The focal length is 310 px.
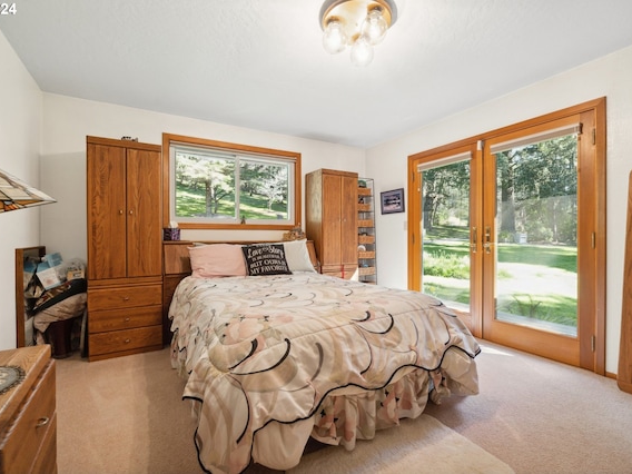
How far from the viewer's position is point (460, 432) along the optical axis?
1641mm

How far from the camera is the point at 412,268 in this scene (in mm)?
3936

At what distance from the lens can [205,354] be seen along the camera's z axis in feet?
4.53

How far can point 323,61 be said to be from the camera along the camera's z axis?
92.9 inches

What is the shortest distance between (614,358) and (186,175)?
4.28 metres

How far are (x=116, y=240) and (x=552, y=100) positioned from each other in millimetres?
3992

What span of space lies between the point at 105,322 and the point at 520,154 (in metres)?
4.04

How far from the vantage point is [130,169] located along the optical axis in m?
2.83

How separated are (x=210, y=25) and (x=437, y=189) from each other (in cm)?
284

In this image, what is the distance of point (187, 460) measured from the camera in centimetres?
147

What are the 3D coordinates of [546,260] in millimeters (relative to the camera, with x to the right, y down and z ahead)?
(2055, 213, 2697)

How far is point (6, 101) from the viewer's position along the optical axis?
2181 mm

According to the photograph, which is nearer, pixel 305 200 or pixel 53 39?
pixel 53 39

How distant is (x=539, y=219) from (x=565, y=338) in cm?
103

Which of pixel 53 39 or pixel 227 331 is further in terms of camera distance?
pixel 53 39

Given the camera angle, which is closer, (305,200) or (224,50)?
(224,50)

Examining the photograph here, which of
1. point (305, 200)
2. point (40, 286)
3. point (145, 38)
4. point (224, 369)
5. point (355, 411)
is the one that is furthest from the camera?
point (305, 200)

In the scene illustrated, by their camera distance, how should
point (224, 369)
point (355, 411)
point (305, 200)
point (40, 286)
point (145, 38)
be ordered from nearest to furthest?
point (224, 369)
point (355, 411)
point (145, 38)
point (40, 286)
point (305, 200)

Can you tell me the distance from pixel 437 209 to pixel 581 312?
1.68m

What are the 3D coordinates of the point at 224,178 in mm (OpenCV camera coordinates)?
(-1122, -718, 3806)

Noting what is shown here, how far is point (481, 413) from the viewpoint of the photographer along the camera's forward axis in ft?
5.95

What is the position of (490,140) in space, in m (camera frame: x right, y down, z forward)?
(1.77, -0.98, 3.09)

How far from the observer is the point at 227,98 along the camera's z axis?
3.02 m
